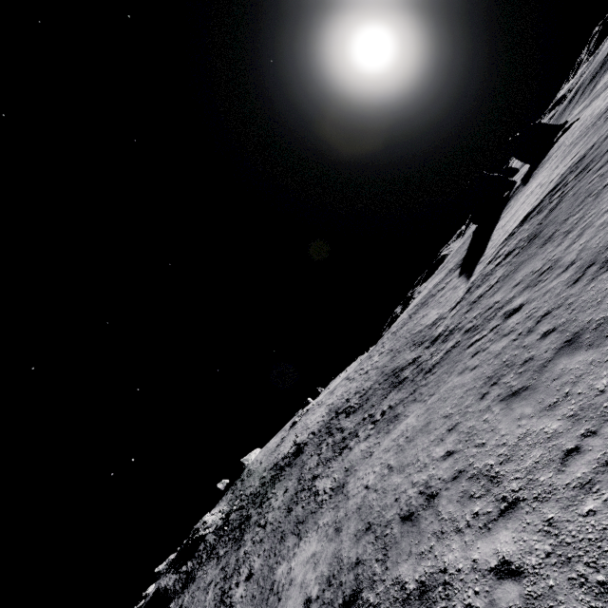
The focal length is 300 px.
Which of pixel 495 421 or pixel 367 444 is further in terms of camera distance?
pixel 367 444

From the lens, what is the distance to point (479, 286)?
19344 millimetres

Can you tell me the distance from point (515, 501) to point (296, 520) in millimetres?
18195

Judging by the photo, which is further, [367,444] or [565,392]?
[367,444]

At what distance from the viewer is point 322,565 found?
11.1 metres

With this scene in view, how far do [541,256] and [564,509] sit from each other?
1123cm

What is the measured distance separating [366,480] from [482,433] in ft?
24.3

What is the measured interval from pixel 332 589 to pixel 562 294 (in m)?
10.9

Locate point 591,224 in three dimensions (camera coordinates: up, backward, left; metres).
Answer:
(2.61, -10.02, -9.47)

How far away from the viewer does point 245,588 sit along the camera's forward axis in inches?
739

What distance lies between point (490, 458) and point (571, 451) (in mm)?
2030

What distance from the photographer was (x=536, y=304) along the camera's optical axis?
9.78 m

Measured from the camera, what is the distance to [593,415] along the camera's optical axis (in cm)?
491

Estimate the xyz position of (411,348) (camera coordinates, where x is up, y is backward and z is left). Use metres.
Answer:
(-3.82, -26.28, -9.32)

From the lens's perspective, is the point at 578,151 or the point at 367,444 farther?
the point at 578,151

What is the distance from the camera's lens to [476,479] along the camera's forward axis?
6.49 metres

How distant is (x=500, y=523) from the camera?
5.05m

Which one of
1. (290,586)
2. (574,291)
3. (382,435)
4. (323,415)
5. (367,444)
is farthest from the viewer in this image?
(323,415)

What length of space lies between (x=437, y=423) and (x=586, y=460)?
626cm

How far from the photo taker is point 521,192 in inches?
1312

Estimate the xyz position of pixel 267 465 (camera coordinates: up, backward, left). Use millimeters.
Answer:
(-24726, -46406, 5583)

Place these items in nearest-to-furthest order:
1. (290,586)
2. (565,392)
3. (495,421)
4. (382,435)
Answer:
(565,392)
(495,421)
(290,586)
(382,435)

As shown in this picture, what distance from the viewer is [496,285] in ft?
50.7
